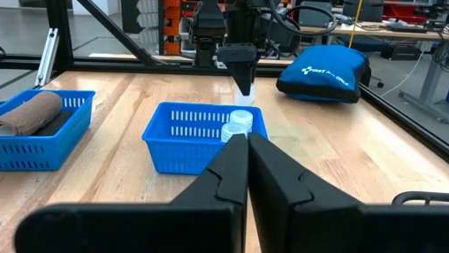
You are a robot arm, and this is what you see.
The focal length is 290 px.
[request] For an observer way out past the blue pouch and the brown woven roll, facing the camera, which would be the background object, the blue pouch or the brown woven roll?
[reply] The brown woven roll
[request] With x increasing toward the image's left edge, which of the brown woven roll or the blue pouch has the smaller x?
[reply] The blue pouch
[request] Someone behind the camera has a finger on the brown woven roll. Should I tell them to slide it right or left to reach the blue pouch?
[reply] Right
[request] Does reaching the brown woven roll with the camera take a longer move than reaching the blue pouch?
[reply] No
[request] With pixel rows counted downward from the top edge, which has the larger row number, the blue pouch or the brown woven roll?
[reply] The brown woven roll
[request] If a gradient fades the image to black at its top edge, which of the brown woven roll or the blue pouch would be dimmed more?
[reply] The blue pouch
